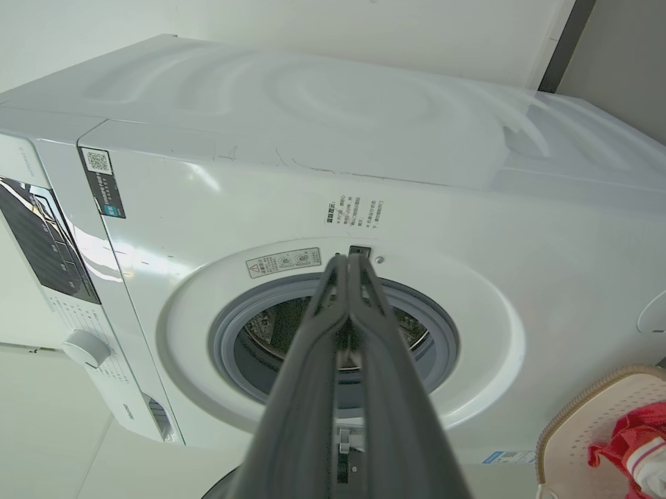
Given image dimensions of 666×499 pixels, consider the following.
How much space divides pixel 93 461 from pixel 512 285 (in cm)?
124.5

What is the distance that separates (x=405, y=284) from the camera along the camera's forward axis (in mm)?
390

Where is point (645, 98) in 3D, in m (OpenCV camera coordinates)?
(0.536, -0.260, 0.549)

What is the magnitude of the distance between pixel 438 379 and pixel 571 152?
0.358m

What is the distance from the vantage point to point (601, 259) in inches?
13.18

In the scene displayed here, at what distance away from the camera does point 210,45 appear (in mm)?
595

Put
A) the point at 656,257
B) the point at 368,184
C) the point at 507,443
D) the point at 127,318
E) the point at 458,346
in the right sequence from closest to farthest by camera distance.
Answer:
the point at 368,184, the point at 656,257, the point at 127,318, the point at 458,346, the point at 507,443

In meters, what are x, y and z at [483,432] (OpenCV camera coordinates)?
(0.264, 0.322, 0.590)

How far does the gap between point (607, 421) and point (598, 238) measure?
0.330 metres

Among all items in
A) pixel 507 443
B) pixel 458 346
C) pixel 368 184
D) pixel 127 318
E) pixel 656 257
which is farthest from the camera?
pixel 507 443

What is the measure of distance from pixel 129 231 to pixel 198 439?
468 mm

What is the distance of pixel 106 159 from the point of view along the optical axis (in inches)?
11.01

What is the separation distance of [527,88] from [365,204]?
28.81 inches

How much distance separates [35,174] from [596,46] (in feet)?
3.119

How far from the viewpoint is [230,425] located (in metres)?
0.587

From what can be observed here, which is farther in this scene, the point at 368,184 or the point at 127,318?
the point at 127,318

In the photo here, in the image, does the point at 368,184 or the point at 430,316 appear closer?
the point at 368,184

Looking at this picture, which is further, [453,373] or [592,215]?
[453,373]

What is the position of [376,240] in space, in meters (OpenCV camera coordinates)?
(0.043, -0.009, 0.347)

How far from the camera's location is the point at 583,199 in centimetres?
30.3

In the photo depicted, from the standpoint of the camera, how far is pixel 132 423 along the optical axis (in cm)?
62.3

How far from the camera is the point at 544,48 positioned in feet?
2.392

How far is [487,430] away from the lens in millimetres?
582
